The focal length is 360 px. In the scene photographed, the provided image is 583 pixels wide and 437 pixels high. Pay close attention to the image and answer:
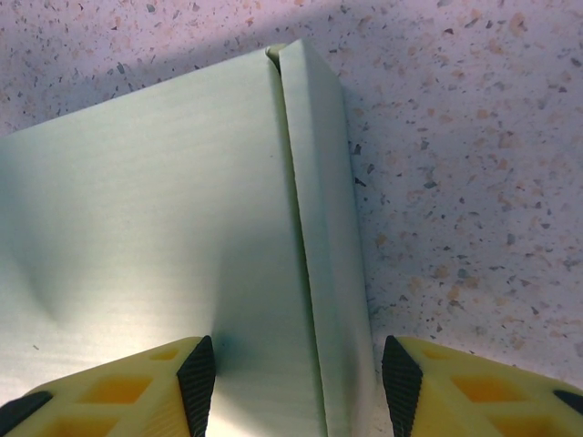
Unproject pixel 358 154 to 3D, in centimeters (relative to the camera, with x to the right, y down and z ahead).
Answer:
(2.1, -2.1, 11.2)

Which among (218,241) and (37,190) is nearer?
(218,241)

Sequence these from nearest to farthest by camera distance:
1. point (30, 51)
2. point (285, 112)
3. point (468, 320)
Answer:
point (285, 112) → point (468, 320) → point (30, 51)

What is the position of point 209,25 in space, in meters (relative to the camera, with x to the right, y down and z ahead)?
(-0.030, -0.070, 0.127)

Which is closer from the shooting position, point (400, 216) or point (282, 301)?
point (282, 301)

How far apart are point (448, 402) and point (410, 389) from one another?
0.052ft

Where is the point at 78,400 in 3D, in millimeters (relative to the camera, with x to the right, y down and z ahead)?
(-37, 31, 61)

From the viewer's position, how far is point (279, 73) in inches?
3.17

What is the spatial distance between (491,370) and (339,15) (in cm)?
10.4

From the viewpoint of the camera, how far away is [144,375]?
70 millimetres

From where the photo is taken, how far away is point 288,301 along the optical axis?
86 millimetres

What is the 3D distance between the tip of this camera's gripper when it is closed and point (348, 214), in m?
0.041

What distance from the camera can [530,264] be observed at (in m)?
0.097

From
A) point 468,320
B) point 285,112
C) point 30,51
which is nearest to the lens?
point 285,112

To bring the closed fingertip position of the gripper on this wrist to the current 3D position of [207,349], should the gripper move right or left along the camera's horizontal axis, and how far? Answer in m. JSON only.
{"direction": "left", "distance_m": 0.022}

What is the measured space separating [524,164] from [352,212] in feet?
0.156

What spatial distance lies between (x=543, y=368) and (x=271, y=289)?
0.080m

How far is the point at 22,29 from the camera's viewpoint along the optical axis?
165 millimetres

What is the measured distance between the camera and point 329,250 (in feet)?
0.267

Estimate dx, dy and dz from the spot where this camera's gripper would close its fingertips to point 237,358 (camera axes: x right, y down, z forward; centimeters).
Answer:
(-1.6, 0.1, 0.1)

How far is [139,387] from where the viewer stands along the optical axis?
70mm

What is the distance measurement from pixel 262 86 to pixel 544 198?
0.259 ft

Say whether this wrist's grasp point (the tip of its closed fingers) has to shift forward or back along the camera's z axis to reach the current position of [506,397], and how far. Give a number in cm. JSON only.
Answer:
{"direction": "back", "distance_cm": 2.8}

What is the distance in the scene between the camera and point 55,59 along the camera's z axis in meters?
0.159

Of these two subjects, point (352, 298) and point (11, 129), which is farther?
point (11, 129)

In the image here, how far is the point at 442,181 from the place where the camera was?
0.103m

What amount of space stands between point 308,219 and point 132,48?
11.4 centimetres
